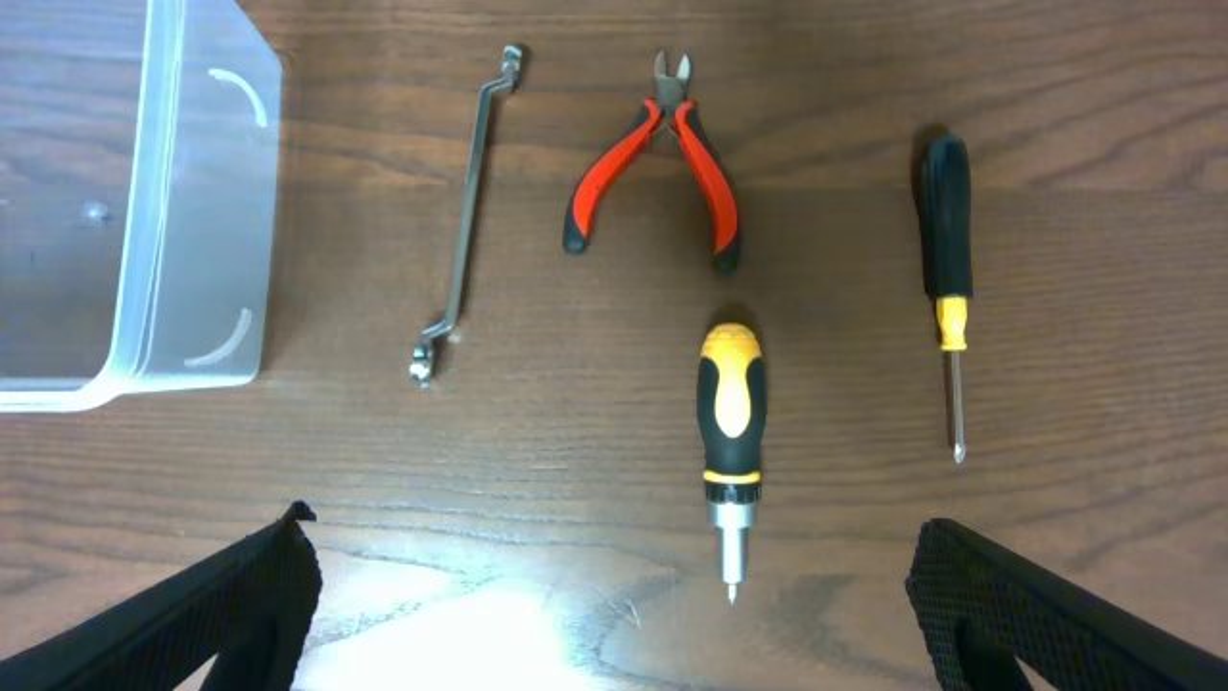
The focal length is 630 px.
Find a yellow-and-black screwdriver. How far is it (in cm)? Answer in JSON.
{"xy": [732, 402], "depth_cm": 25.7}
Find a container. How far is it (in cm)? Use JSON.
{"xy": [146, 133], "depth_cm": 19.7}
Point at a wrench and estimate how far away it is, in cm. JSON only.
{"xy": [513, 54], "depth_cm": 29.9}
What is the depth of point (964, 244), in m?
0.279
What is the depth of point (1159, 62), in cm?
30.6
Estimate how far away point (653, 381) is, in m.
0.287
